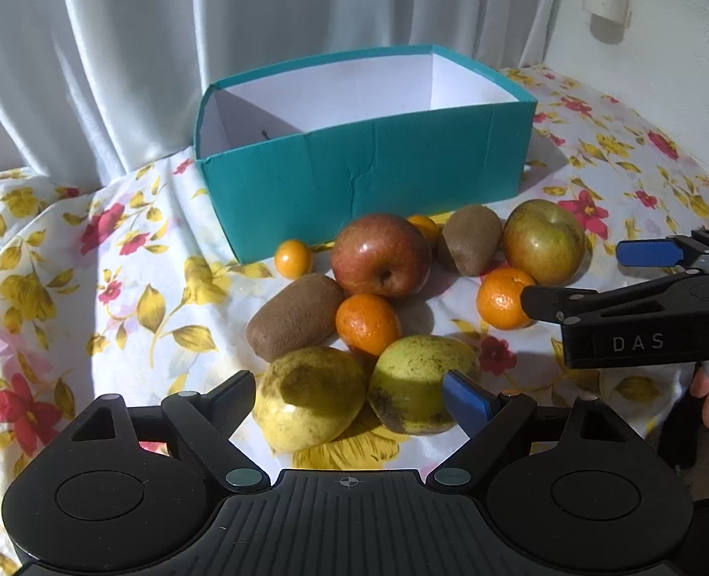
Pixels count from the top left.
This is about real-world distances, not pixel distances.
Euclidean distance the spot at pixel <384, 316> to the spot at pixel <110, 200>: 41.8 cm
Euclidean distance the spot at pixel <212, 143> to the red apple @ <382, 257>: 22.9 cm
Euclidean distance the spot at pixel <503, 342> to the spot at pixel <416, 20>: 52.6 cm
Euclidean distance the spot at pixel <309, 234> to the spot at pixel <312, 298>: 7.7 cm
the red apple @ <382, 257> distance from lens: 21.8 cm
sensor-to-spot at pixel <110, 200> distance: 38.9 cm
